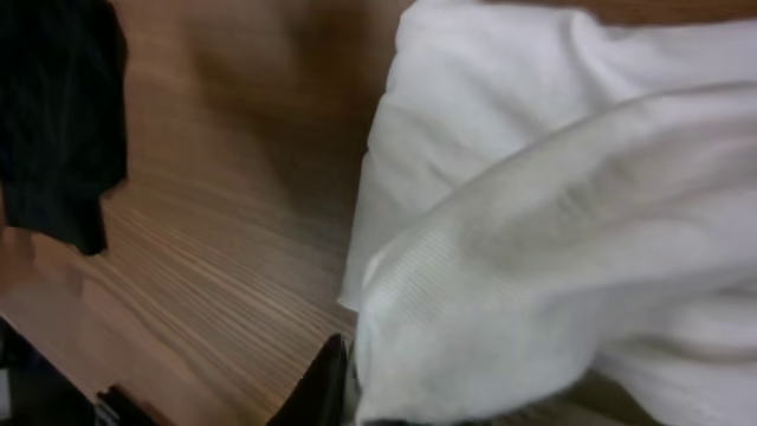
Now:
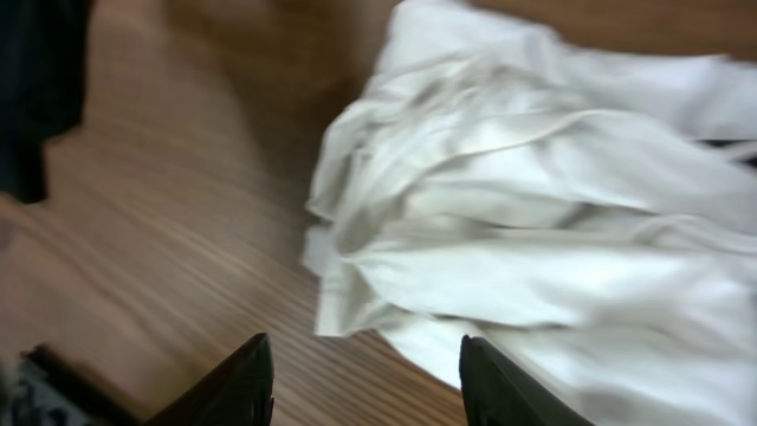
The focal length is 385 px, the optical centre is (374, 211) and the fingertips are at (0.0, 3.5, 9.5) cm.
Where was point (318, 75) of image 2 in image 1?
[327, 100]
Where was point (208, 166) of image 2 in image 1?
[237, 208]
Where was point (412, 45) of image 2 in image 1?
[420, 55]
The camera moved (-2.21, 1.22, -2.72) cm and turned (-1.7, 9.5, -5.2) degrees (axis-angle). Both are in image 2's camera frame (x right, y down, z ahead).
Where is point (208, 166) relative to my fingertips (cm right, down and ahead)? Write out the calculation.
In image 1: (237, 208)
Lens distortion: small
Corrected for the turn = (237, 208) rotated by (1.7, -9.5, 5.2) degrees = (161, 179)
Parallax in x = 161 - 208 = -47 px
Pixels from centre = 161 - 374 = -213 px
Depth = (focal length · move right - pixels from centre · move ahead) / parallax = (385 · (-2.21) - (-213) · (-2.72)) / (-47) = (-850.85 - 579.36) / (-47) = -1430.21 / (-47) = 30.4 cm
Right of the camera = (x - centre x) · depth / focal length = (208 - 374) · 30.4 / 385 = -13.1 cm
Down from the camera = (y - centre y) · depth / focal length = (166 - 211) · 30.4 / 385 = -3.6 cm
Offset = (right, down, depth) - fingertips = (-13.1, -3.6, 30.4) - (0.0, 3.5, 9.5) = (-13.1, -7.1, 20.9) cm
If I closed now, would that point be between the fingertips? no
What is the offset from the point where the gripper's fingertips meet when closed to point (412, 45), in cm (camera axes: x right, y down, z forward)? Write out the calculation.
In image 1: (420, 55)
Lens distortion: small
Corrected for the turn = (420, 55) rotated by (1.7, -9.5, 5.2) degrees = (371, 45)
Parallax in x = 371 - 412 = -41 px
Pixels from centre = 371 - 374 = -3 px
Depth = (focal length · move right - pixels from centre · move ahead) / parallax = (385 · (-2.21) - (-3) · (-2.72)) / (-41) = (-850.85 - 8.16) / (-41) = -859.01 / (-41) = 21.0 cm
Right of the camera = (x - centre x) · depth / focal length = (412 - 374) · 21.0 / 385 = 2.1 cm
Down from the camera = (y - centre y) · depth / focal length = (45 - 211) · 21.0 / 385 = -9.1 cm
Offset = (right, down, depth) - fingertips = (2.1, -9.1, 21.0) - (0.0, 3.5, 9.5) = (2.1, -12.6, 11.5) cm
If I closed now, would that point be between the fingertips? no
